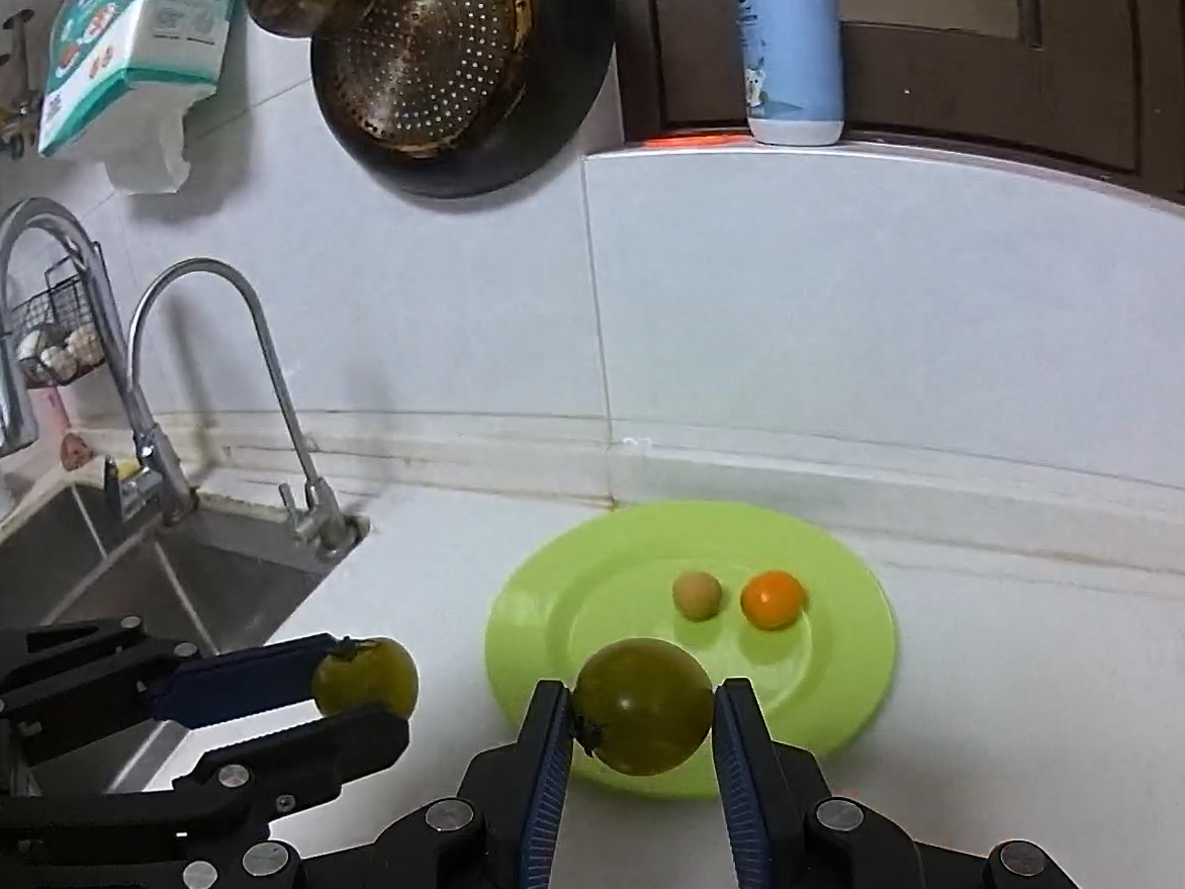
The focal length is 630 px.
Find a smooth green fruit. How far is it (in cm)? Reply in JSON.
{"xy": [641, 699], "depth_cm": 11.3}
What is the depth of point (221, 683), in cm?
13.4
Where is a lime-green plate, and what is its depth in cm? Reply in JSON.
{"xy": [602, 585], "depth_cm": 37.5}
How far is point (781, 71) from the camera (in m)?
0.27
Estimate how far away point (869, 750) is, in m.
0.27
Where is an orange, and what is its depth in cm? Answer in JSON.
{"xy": [770, 599], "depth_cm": 32.5}
